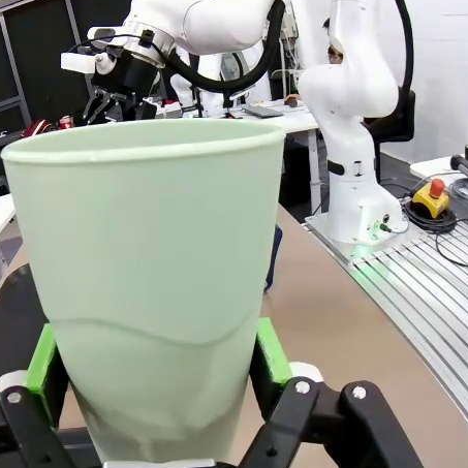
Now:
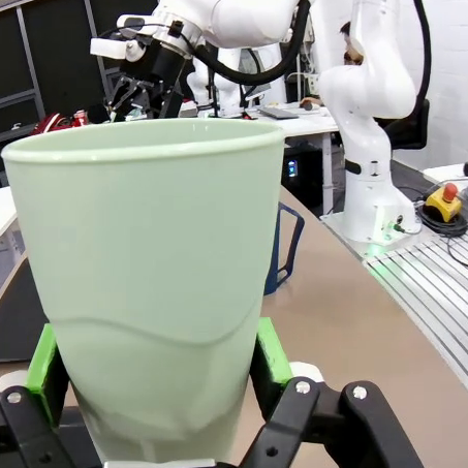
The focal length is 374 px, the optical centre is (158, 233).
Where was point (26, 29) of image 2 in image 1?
[9, 36]
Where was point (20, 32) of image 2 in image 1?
[3, 39]
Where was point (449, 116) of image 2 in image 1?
[436, 106]
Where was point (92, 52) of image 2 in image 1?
[62, 66]
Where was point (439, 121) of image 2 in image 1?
[426, 112]
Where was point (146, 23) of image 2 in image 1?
[116, 34]
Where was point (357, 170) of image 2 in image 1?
[341, 171]
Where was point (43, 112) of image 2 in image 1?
[29, 118]
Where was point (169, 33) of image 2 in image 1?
[140, 43]
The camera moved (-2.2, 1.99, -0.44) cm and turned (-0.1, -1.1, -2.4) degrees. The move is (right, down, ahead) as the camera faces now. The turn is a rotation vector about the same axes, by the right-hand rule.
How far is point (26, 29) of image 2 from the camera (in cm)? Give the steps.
Same point in image 1: (9, 36)
Lens distortion: too large to triangulate
Depth: about 402.9 cm
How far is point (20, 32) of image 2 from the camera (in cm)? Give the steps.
Same point in image 1: (3, 39)
Lens distortion: too large to triangulate
Depth: about 403.6 cm
